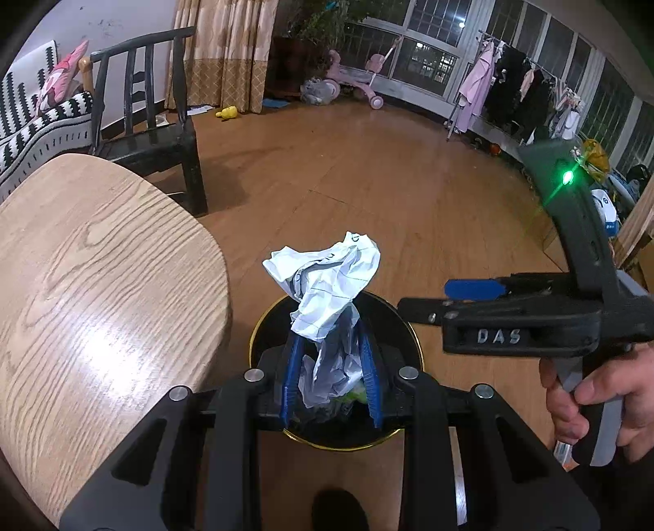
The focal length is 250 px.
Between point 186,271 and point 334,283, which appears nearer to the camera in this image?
point 334,283

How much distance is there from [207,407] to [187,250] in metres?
0.110

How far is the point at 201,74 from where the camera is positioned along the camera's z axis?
4.167 feet

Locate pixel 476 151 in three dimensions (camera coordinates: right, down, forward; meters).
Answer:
(1.518, -1.153, 2.043)

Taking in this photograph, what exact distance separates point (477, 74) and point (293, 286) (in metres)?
2.433

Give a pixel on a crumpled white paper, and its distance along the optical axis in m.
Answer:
(327, 286), 0.101 m

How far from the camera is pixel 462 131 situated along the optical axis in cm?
187.7

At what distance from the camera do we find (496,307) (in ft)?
0.311

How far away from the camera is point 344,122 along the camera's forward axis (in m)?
1.610

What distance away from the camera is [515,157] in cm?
218.3

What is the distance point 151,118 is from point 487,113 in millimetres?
2922

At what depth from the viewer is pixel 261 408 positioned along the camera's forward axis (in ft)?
0.218

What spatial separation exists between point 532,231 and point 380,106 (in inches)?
70.32

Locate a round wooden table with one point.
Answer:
[94,286]

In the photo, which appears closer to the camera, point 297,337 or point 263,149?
point 297,337

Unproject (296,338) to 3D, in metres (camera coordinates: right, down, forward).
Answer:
(-0.013, 0.030, 0.099)

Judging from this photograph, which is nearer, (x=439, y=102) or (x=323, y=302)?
(x=323, y=302)

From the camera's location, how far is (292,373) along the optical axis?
0.272 feet

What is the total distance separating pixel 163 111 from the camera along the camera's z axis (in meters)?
1.423
